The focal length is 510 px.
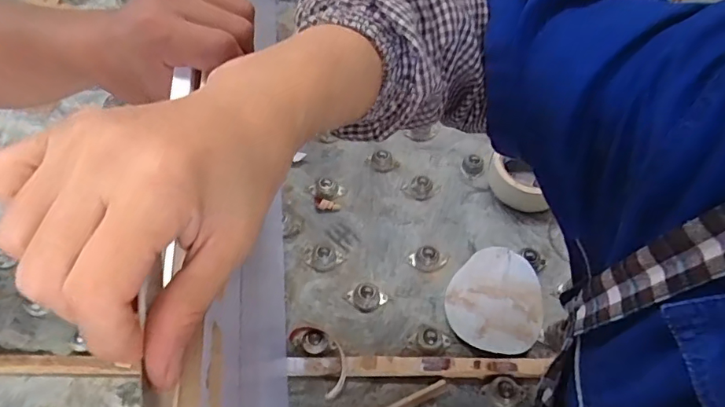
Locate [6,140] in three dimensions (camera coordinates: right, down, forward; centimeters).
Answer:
(-48.9, -8.7, 69.8)

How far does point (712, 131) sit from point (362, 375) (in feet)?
1.253

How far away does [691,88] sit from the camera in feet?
0.765

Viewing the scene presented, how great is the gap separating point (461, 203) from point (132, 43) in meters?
0.440

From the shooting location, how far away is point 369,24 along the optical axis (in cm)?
25.7

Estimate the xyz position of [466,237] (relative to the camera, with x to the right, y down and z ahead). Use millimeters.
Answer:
(124, 41, 604)

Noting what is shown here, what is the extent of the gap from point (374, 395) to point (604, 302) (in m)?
0.272

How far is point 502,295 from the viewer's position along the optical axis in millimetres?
540

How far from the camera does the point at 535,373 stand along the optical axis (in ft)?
1.652

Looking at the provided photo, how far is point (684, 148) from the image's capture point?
23.9 cm

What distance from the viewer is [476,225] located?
61.4 centimetres

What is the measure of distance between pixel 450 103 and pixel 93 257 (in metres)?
0.256

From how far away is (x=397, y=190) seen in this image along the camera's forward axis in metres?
0.635

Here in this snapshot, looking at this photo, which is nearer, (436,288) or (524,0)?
(524,0)

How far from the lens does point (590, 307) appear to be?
32.1 centimetres

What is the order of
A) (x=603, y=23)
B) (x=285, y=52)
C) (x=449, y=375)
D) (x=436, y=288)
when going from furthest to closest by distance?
(x=436, y=288)
(x=449, y=375)
(x=603, y=23)
(x=285, y=52)

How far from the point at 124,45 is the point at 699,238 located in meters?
0.318

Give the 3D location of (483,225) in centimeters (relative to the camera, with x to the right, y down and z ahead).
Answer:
(14.6, 2.6, 61.6)

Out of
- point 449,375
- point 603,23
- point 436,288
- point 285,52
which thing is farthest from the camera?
point 436,288

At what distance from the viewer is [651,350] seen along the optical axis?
274mm

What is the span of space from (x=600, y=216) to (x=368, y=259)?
12.23 inches

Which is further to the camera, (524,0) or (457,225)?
(457,225)

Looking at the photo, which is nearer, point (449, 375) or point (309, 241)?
point (449, 375)
